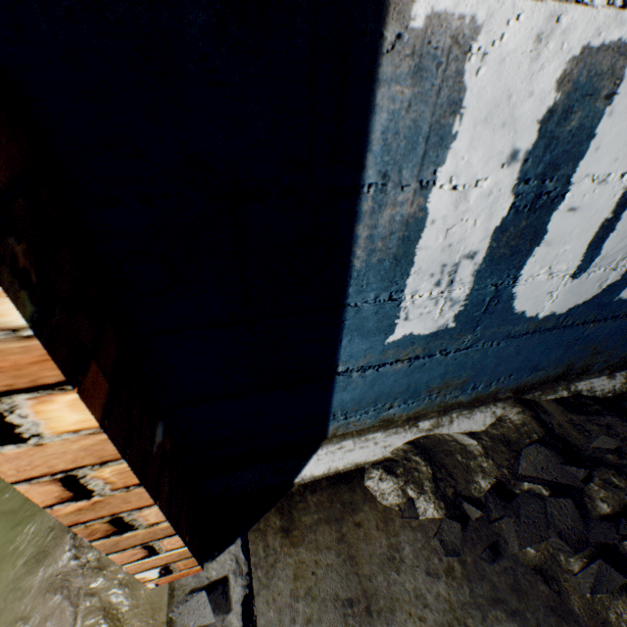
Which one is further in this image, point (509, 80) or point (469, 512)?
point (469, 512)

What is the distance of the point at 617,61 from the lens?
0.69m

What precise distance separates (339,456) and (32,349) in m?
1.29

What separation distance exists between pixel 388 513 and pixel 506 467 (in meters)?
0.62

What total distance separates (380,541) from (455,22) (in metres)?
1.59

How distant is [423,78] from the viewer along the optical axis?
604 mm

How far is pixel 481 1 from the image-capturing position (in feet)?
1.81

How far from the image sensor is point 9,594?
1.17 m

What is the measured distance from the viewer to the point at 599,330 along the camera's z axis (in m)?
1.48

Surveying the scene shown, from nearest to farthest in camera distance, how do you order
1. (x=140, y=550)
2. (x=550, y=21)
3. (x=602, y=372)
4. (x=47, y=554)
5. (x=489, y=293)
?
1. (x=550, y=21)
2. (x=140, y=550)
3. (x=489, y=293)
4. (x=47, y=554)
5. (x=602, y=372)

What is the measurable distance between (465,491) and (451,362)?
599 millimetres

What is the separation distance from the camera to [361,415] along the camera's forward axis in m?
1.37

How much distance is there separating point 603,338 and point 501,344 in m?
0.69

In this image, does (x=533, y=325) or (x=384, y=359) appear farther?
(x=533, y=325)

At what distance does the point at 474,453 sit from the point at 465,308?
32.5 inches

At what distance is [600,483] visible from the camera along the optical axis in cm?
141

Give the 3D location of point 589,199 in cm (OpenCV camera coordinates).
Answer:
(81, -34, 92)

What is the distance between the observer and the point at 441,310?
1.06 m

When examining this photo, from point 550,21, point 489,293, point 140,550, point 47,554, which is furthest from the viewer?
point 47,554

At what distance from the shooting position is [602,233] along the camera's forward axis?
1038 millimetres

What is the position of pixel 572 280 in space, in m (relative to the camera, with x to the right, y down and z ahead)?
(0.96, -0.12, 1.16)

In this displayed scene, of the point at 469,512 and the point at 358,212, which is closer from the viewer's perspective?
the point at 358,212

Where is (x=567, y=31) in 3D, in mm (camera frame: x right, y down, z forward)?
(504, -558, 621)
